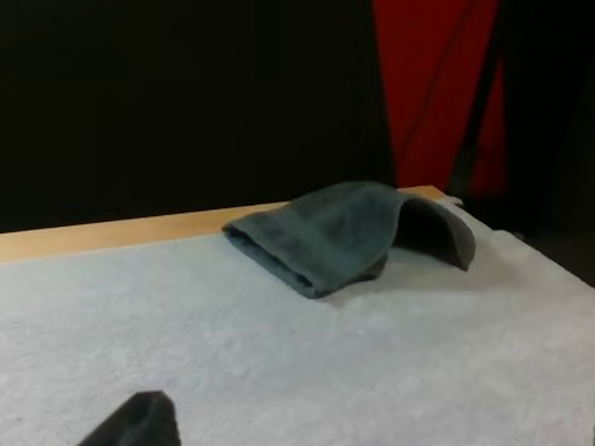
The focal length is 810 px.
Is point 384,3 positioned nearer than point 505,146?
Yes

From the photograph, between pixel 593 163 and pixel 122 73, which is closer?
pixel 122 73

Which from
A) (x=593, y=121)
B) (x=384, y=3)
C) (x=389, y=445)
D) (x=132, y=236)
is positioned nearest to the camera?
(x=389, y=445)

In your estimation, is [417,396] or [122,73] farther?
[122,73]

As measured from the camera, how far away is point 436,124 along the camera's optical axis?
123.7 cm

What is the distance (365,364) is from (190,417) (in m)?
0.156

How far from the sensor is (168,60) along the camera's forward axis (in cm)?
93.5

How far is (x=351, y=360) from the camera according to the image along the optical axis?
65.0cm

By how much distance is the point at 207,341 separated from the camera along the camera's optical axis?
647mm

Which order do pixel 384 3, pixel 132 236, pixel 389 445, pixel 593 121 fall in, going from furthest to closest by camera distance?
pixel 593 121, pixel 384 3, pixel 132 236, pixel 389 445

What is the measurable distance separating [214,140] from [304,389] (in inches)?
18.67

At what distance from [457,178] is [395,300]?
599mm

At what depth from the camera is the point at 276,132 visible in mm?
1062

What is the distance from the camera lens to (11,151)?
0.880 metres

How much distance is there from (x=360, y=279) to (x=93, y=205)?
35.1cm

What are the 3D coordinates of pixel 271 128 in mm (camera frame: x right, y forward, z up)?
(-33, 1054, 123)

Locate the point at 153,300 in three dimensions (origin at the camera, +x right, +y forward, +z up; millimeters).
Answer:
(-121, 693, -66)

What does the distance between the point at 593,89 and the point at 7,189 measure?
0.970 meters

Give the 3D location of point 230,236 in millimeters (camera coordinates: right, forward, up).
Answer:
(-66, 803, -14)

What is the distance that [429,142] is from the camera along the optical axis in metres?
1.244

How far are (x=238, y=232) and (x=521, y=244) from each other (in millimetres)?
330

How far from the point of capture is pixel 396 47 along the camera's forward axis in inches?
44.29

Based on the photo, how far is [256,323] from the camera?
2.236 ft
